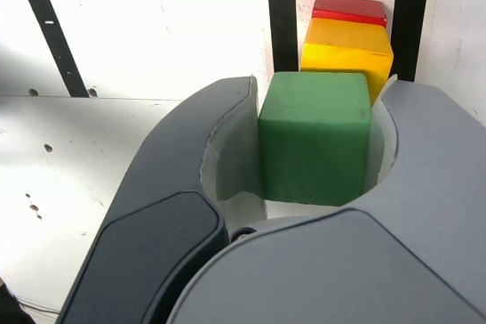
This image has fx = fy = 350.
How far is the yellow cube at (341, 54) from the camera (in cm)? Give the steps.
True span ≈ 3.9 cm
Edge pixels: (305, 43), (390, 69)
Span in the image = √((390 - 305)² + (69 - 43)²) = 89 px
Distance = focal length · true span / span in the image = 350 · 3.9 / 89 = 15.3 cm
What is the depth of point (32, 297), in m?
0.568
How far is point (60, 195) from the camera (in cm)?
39.5
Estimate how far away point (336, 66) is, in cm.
15.6
